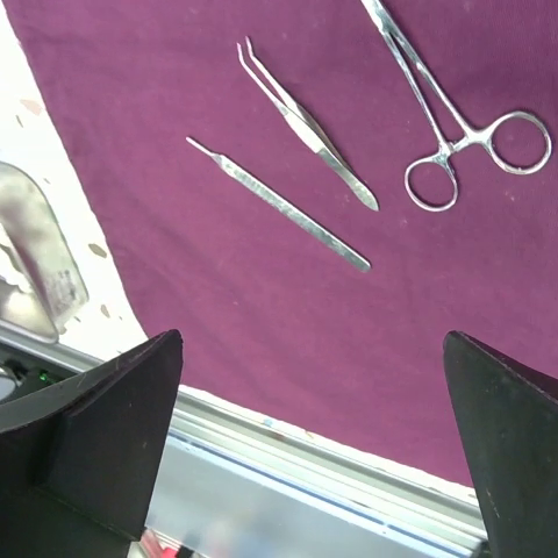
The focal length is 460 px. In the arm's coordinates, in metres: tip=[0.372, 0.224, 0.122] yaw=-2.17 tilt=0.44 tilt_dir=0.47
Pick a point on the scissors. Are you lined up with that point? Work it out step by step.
Scissors: at (473, 136)
Where the gripper would land: (396, 196)
Gap right in the picture ≈ 0.031 m
Gap up in the picture ≈ 0.037 m
Picture right, in the arm's axes = (cos(yaw), sin(yaw)) = (cos(-2.17), sin(-2.17)) = (-0.564, -0.826)
Picture up, in the arm's axes = (-sin(yaw), cos(yaw)) = (0.826, -0.564)
Move = gap right · picture right + gap up · picture up = 0.031 · (-0.564, -0.826) + 0.037 · (0.826, -0.564) = (0.013, -0.046) m
New position = tip + move = (0.372, 0.224) + (0.013, -0.046) = (0.385, 0.178) m
Distance to move = √(0.013² + (-0.046)²) = 0.048 m
Lined up (within 0.02 m)? 0.048 ≥ 0.02, so no
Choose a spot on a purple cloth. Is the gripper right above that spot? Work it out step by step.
Purple cloth: at (553, 262)
Where the gripper would land: (396, 196)
Gap right in the picture ≈ 0.078 m
Gap up in the picture ≈ -0.019 m
Picture right, in the arm's axes = (cos(yaw), sin(yaw)) = (cos(-2.17), sin(-2.17)) = (-0.564, -0.826)
Picture up, in the arm's axes = (-sin(yaw), cos(yaw)) = (0.826, -0.564)
Move = gap right · picture right + gap up · picture up = 0.078 · (-0.564, -0.826) + (-0.019) · (0.826, -0.564) = (-0.060, -0.054) m
New position = tip + move = (0.372, 0.224) + (-0.060, -0.054) = (0.312, 0.170) m
Distance to move = √((-0.060)² + (-0.054)²) = 0.081 m
Lined up (within 0.02 m)? 0.081 ≥ 0.02, so no
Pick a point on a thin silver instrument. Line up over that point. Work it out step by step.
Thin silver instrument: at (228, 165)
Where the gripper would land: (396, 196)
Gap right in the picture ≈ -0.096 m
Gap up in the picture ≈ 0.001 m
Picture right, in the arm's axes = (cos(yaw), sin(yaw)) = (cos(-2.17), sin(-2.17)) = (-0.564, -0.826)
Picture up, in the arm's axes = (-sin(yaw), cos(yaw)) = (0.826, -0.564)
Move = gap right · picture right + gap up · picture up = -0.096 · (-0.564, -0.826) + 0.001 · (0.826, -0.564) = (0.055, 0.079) m
New position = tip + move = (0.372, 0.224) + (0.055, 0.079) = (0.427, 0.303) m
Distance to move = √(0.055² + 0.079²) = 0.096 m
Lined up before the move (within 0.02 m)? 0.096 ≥ 0.02, so no
